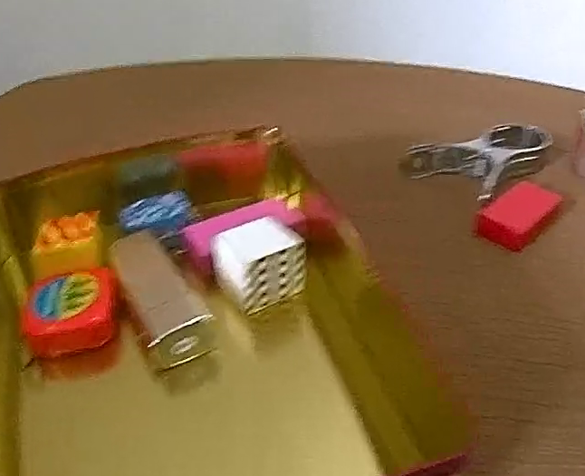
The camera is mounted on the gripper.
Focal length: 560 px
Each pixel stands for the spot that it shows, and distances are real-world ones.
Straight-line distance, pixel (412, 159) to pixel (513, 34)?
301 mm
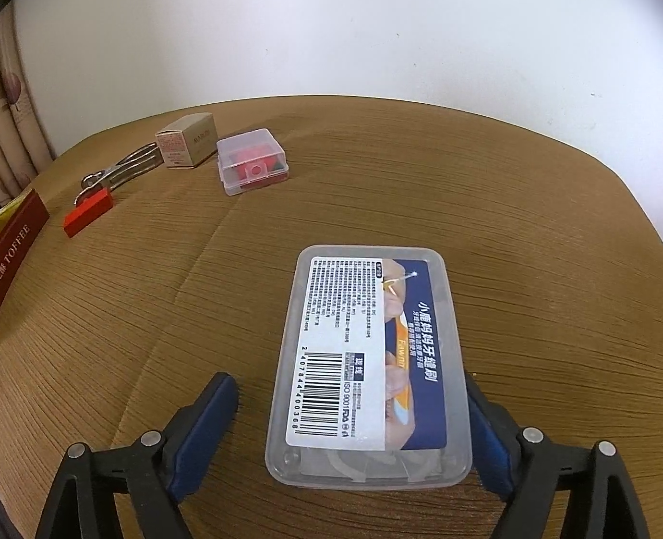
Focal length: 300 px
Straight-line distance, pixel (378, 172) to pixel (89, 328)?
233 mm
